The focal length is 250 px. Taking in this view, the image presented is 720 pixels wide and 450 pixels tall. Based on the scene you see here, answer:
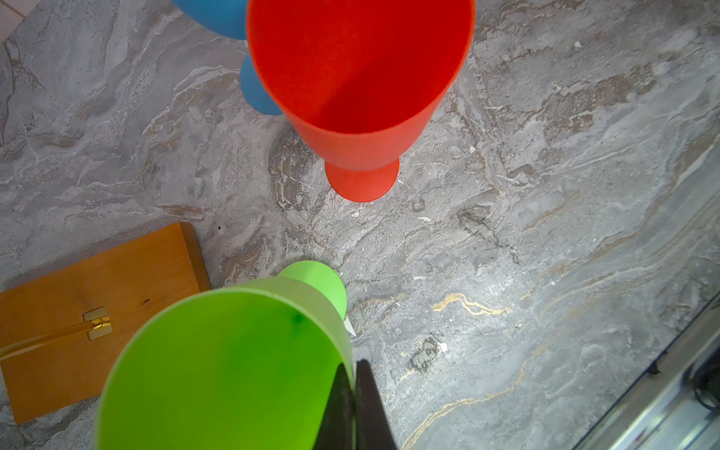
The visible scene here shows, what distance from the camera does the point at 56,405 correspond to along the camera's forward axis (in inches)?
9.68

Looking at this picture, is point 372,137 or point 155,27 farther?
point 155,27

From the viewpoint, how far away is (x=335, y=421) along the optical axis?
0.218 ft

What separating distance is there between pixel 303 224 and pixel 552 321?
25.8 cm

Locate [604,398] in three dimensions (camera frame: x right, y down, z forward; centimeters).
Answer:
(23.7, 14.5, 23.5)

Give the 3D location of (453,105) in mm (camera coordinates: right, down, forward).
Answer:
(102, -120, 254)

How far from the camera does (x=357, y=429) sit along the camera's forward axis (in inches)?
2.59

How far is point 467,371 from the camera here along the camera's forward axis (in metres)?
0.243

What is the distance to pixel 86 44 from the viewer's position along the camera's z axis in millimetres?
278

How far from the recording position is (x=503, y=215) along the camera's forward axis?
9.72 inches

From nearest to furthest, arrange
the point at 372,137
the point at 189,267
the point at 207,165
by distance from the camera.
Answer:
the point at 372,137 < the point at 189,267 < the point at 207,165

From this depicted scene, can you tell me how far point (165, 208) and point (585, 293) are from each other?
1.404 ft

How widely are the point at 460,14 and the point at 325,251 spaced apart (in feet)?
0.651

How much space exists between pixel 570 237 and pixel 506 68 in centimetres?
16.9

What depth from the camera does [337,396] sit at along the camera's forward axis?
0.075 metres

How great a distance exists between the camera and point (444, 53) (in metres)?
0.104

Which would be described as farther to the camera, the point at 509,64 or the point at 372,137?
the point at 509,64
